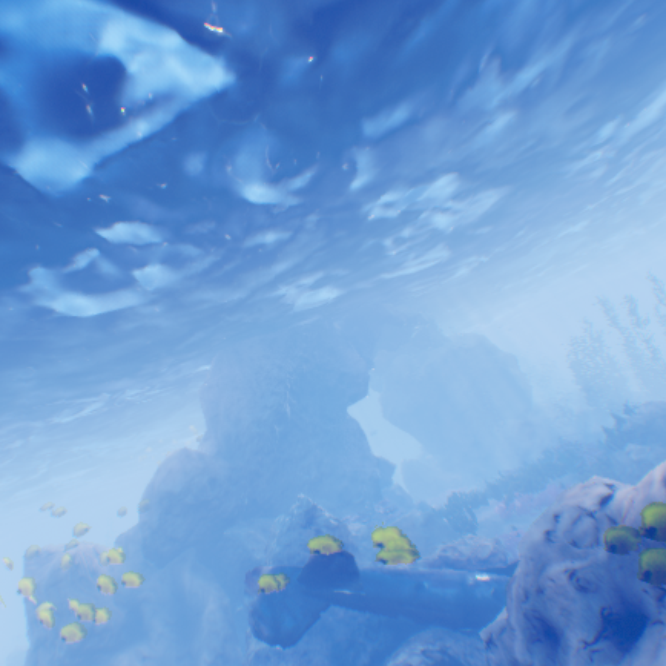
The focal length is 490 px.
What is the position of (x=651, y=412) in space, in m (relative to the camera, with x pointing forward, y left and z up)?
(19.56, -11.81, -3.04)

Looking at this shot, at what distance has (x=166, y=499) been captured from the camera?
18.2m

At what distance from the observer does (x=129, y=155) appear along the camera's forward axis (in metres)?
9.09

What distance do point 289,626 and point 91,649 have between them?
866 cm

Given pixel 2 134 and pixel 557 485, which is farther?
pixel 557 485

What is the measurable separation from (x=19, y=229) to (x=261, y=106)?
5.47 metres

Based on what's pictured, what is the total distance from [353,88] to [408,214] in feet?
26.2

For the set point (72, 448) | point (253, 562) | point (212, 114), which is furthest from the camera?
point (72, 448)

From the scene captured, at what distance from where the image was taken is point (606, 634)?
7.27 metres

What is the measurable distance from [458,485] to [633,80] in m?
26.4

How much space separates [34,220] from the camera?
950 cm

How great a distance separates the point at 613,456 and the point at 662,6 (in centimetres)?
1416

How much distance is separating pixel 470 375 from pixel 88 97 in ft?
108

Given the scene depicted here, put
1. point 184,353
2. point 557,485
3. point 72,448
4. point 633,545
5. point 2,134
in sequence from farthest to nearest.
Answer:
1. point 72,448
2. point 184,353
3. point 557,485
4. point 2,134
5. point 633,545

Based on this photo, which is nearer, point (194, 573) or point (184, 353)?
point (194, 573)

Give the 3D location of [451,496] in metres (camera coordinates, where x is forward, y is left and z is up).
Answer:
(23.31, -5.47, -7.72)

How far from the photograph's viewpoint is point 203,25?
7.37m

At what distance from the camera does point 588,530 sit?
8002 millimetres

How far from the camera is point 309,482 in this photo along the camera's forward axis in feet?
74.2

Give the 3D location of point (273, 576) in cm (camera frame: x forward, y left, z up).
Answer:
(849, 108, -436)

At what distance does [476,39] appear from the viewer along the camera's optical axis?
1058 centimetres

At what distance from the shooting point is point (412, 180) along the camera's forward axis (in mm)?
15420

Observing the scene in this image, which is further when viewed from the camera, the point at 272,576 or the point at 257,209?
the point at 257,209
